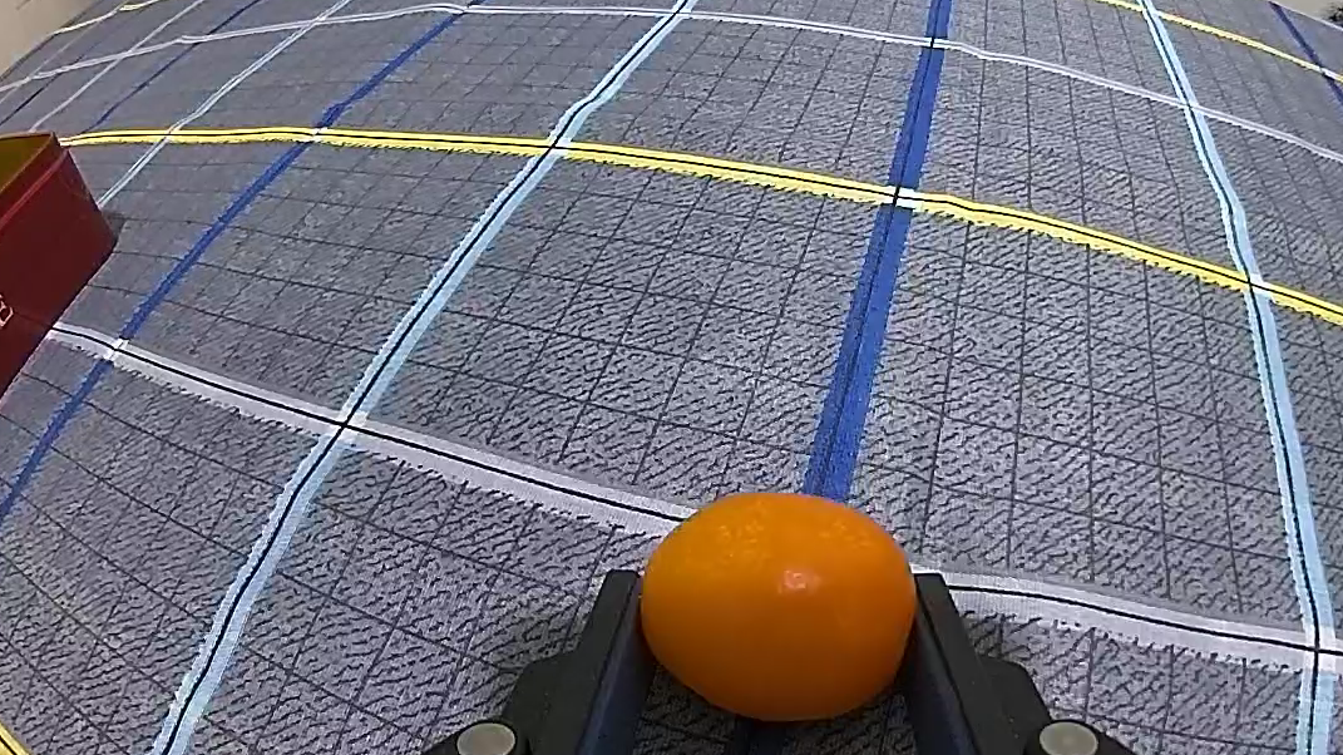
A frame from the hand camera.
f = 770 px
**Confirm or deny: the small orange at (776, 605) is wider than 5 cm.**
No.

